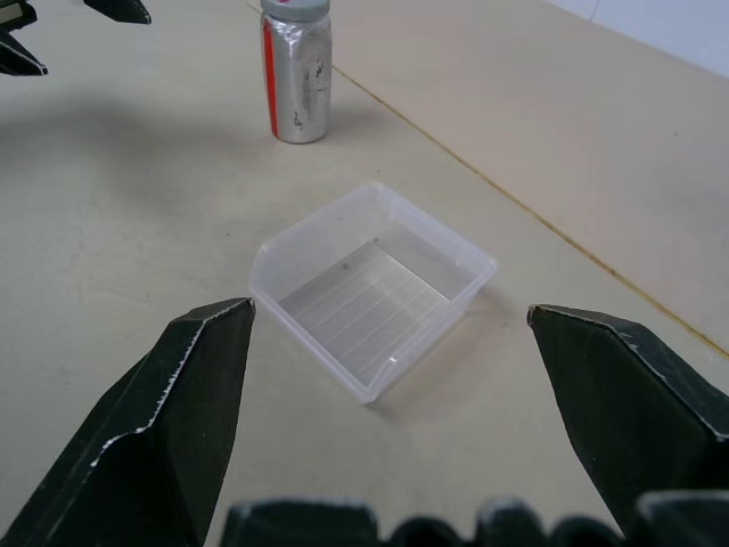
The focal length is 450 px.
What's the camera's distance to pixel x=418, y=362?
24.7 cm

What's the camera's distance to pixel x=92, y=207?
30.9 cm

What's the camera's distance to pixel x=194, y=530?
6.7 cm

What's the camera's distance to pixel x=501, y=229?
31.1 cm

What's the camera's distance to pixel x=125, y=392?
6.3 cm

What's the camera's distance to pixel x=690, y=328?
26.0 cm

